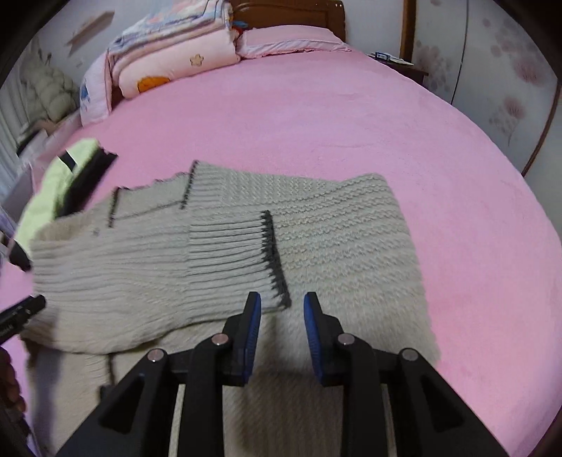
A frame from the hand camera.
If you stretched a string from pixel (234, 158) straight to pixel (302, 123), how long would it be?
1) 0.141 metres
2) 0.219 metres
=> 1) 0.141 metres
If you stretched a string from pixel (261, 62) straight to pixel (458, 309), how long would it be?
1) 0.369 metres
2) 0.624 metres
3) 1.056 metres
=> 3) 1.056 metres
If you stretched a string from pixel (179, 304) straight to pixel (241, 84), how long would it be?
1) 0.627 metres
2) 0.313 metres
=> 1) 0.627 metres
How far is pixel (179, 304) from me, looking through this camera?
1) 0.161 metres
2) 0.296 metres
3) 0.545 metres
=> 1) 0.161 metres
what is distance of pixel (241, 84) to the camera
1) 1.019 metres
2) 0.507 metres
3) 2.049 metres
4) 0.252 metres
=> 2) 0.507 metres
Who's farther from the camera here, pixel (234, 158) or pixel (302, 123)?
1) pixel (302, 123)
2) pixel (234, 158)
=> 1) pixel (302, 123)
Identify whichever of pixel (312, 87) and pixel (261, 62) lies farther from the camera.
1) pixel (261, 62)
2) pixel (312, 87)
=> 1) pixel (261, 62)
